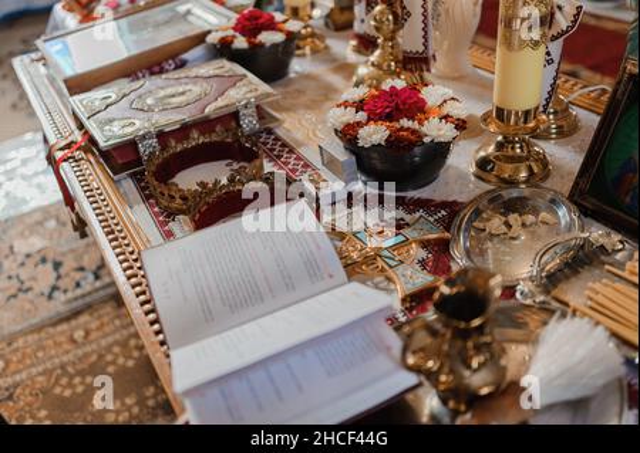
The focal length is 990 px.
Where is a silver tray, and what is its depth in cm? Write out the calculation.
Location: (505, 246)
Endpoints: (451, 252), (575, 208)
Size in the image = √((575 - 451)² + (252 - 208)²) = 132 px
Actual size ≈ 15.6 cm
Distance from the camera = focal length × actual size / size in the image = 990 × 15.6 / 132 = 117.0 cm
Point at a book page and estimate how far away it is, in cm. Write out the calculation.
Location: (310, 382)
Endpoints: (188, 411), (398, 359)
Size in the image = √((398 - 188)² + (411 - 359)²) = 216 px
Actual size ≈ 20.9 cm
Distance from the camera = focal length × actual size / size in the image = 990 × 20.9 / 216 = 95.8 cm
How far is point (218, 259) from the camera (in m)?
1.07
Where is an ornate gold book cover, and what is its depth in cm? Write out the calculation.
Location: (167, 101)
Endpoints: (80, 119), (262, 81)
Size in the image = √((262 - 80)² + (119 - 81)²) = 186 px
Actual size ≈ 27.9 cm
Distance from the camera = focal length × actual size / size in the image = 990 × 27.9 / 186 = 148.5 cm
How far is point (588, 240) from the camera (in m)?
1.13
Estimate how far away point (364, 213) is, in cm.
127.1
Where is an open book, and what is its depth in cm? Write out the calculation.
Location: (273, 327)
Endpoints: (142, 259), (404, 389)
Size in the image = √((404 - 142)² + (389 - 259)²) = 292 px
Actual size ≈ 29.4 cm
Distance from the camera = focal length × actual size / size in the image = 990 × 29.4 / 292 = 99.7 cm
